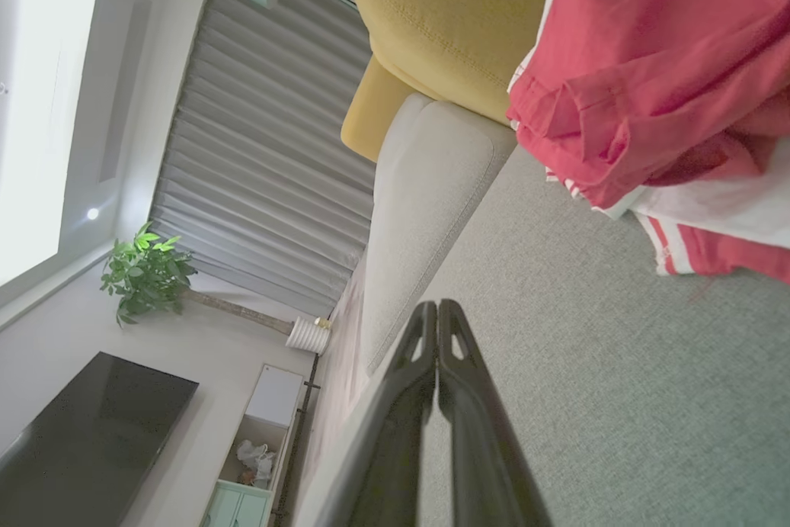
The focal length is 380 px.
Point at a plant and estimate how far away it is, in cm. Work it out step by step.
Position in the image: (147, 268)
Opposite edges: (109, 293), (191, 255)
Apparent size = √((191 - 109)² + (293 - 255)²) = 90 px
Physical size ≈ 73.8 cm
Distance = focal length · physical size / apparent size = 380 · 73.8 / 90 = 311.6 cm
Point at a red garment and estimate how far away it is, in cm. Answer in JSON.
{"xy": [686, 68], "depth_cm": 12.3}
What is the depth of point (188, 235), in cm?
387.3
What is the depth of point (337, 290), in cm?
433.9
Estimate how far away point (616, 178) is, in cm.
14.6
